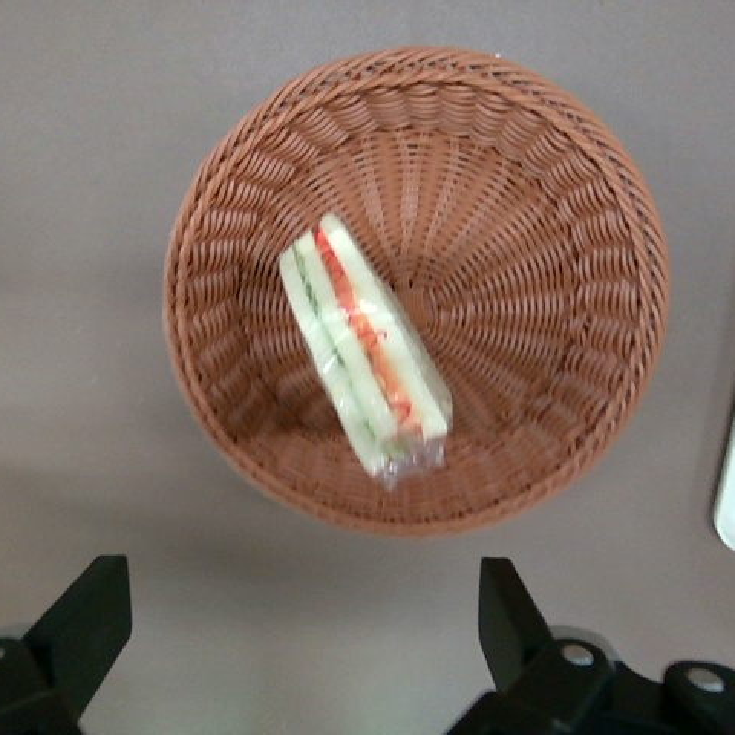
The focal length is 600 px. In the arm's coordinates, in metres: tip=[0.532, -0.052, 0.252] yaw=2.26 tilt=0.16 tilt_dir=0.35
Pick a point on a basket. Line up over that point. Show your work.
Basket: at (418, 153)
Going straight down, the gripper lands at: (343, 383)
Error right in the image ≈ 0.041 m
Error up in the image ≈ 0.115 m
Image right, in the arm's axes = (cos(yaw), sin(yaw)) = (cos(2.26), sin(2.26)) = (-0.636, 0.772)
Image up, in the arm's axes = (-sin(yaw), cos(yaw)) = (-0.772, -0.636)
Move = error right · image right + error up · image up = 0.041 · (-0.636, 0.772) + 0.115 · (-0.772, -0.636) = (-0.115, -0.041) m
New position = tip + move = (0.532, -0.052) + (-0.115, -0.041) = (0.417, -0.093) m
Length of the move = √((-0.115)² + (-0.041)²) = 0.122 m
Already lined up (within 0.02 m)? 0.122 ≥ 0.02, so no
